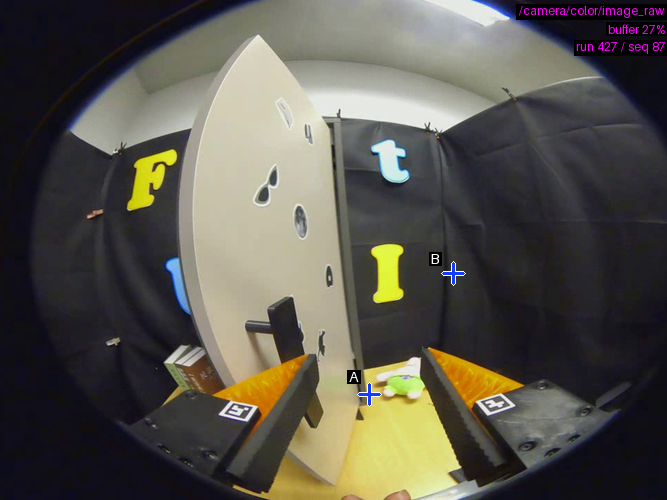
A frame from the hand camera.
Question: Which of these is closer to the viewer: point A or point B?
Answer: Point A.

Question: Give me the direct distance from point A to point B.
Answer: 734 millimetres.

